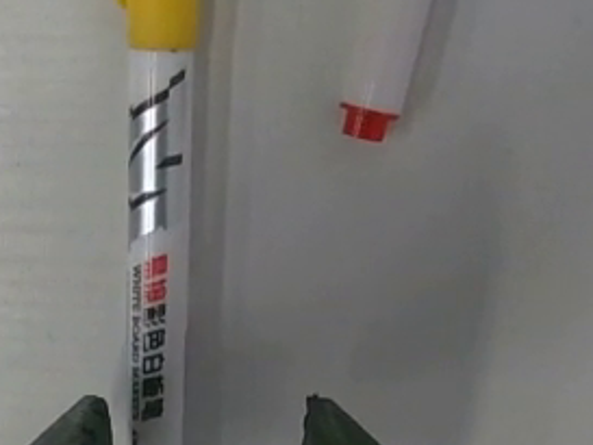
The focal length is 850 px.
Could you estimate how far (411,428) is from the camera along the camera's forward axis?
0.158 meters

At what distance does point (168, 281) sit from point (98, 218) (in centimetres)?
1.7

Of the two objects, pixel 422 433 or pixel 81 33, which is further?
pixel 422 433

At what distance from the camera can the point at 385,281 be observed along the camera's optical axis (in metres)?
0.151

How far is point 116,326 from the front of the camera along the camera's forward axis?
0.490ft

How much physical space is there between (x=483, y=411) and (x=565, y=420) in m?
0.016

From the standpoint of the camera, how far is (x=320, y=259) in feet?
0.489

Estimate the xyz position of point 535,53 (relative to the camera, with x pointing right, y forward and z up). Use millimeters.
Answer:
(38, 143, 27)

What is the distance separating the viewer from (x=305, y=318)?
0.151m

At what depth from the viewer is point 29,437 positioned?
0.153m

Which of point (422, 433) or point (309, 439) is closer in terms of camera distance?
point (309, 439)

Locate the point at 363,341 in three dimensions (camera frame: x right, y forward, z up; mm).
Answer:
(12, 153, -22)

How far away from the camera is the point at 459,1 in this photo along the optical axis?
0.461 ft

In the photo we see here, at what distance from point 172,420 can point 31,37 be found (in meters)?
0.069

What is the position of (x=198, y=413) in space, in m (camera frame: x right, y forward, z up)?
(-0.018, 0.155, -0.036)

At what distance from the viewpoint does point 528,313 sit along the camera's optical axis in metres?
0.154

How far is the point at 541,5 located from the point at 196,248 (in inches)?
2.68

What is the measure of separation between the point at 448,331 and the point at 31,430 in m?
0.080

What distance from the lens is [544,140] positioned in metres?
0.147

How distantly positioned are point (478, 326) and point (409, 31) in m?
0.053
